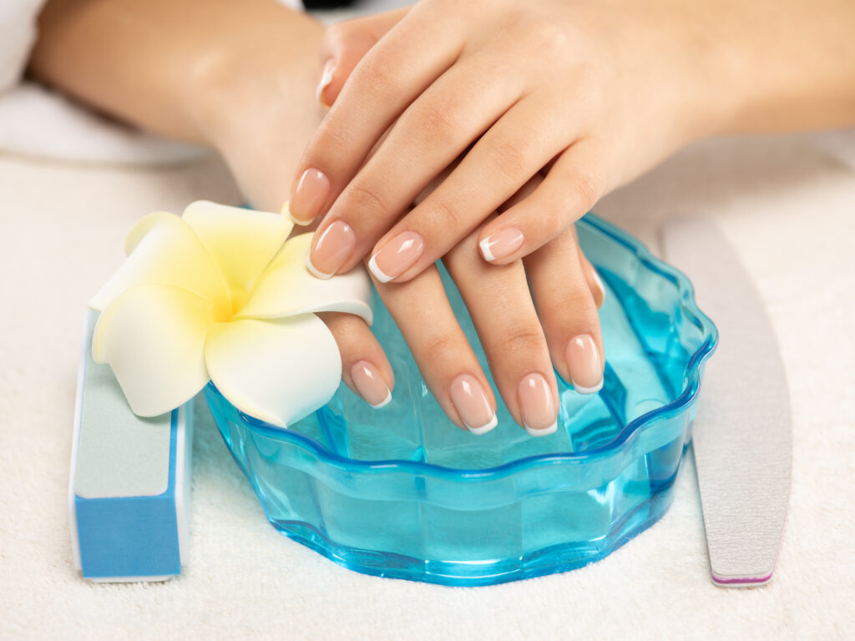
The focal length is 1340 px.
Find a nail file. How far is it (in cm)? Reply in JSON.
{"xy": [736, 411], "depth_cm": 41.1}
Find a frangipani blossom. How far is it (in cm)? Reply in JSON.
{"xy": [223, 314], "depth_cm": 37.6}
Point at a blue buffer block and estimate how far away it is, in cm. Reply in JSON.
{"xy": [128, 482], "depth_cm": 35.2}
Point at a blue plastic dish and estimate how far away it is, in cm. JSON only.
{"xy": [503, 471], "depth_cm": 34.5}
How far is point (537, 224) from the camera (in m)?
0.383
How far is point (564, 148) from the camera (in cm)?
40.7
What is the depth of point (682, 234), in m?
0.498
